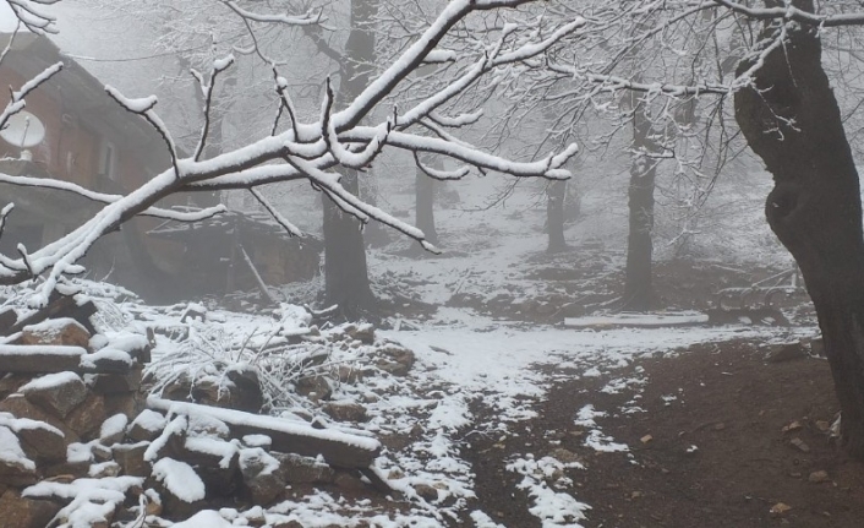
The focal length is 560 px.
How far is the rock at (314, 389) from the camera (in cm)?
565.8
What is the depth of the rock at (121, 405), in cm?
411.7
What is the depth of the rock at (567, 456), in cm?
488.7
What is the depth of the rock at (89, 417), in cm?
381.6
